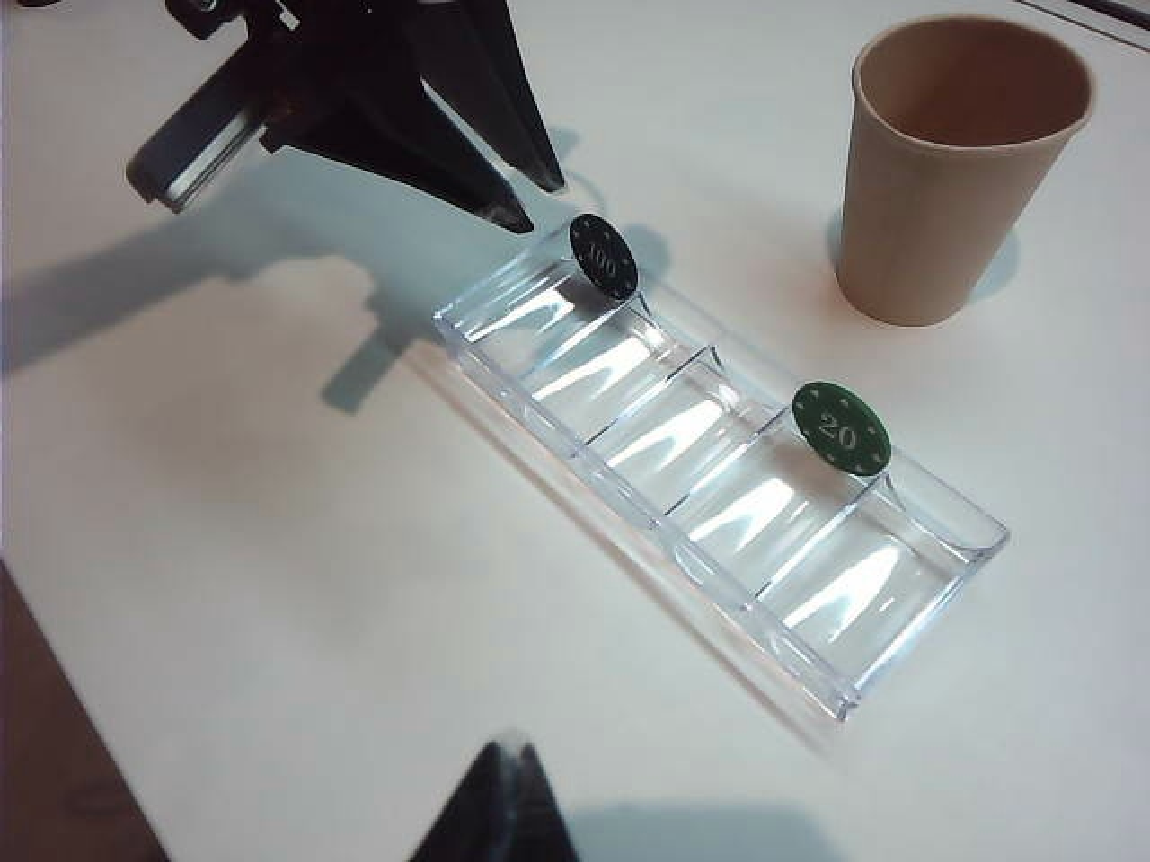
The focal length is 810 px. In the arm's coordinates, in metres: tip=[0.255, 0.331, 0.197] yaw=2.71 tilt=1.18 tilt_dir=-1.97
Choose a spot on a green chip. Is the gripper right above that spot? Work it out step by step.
Green chip: at (836, 421)
Going straight down, the gripper lands: below the image
Gap right in the image ≈ 0.081 m
Gap up in the image ≈ 0.141 m
Image right, in the arm's axes = (cos(yaw), sin(yaw)) = (cos(2.71), sin(2.71)) = (-0.908, 0.418)
Image up, in the arm's axes = (-sin(yaw), cos(yaw)) = (-0.418, -0.908)
Move = gap right × image right + gap up × image up = 0.081 × (-0.908, 0.418) + 0.141 × (-0.418, -0.908) = (-0.132, -0.094) m
Target = tip + move = (0.255, 0.331) + (-0.132, -0.094) = (0.123, 0.237) m
Distance to move = √((-0.132)² + (-0.094)²) = 0.162 m
Lined up (within 0.02 m)? 0.162 ≥ 0.02, so no
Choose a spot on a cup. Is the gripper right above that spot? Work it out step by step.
Cup: at (973, 103)
Going straight down, the gripper lands: below the image
Gap right in the image ≈ 0.137 m
Gap up in the image ≈ 0.246 m
Image right, in the arm's axes = (cos(yaw), sin(yaw)) = (cos(2.71), sin(2.71)) = (-0.908, 0.418)
Image up, in the arm's axes = (-sin(yaw), cos(yaw)) = (-0.418, -0.908)
Move = gap right × image right + gap up × image up = 0.137 × (-0.908, 0.418) + 0.246 × (-0.418, -0.908) = (-0.227, -0.166) m
Target = tip + move = (0.255, 0.331) + (-0.227, -0.166) = (0.028, 0.165) m
Distance to move = √((-0.227)² + (-0.166)²) = 0.281 m
Lined up (within 0.02 m)? 0.281 ≥ 0.02, so no
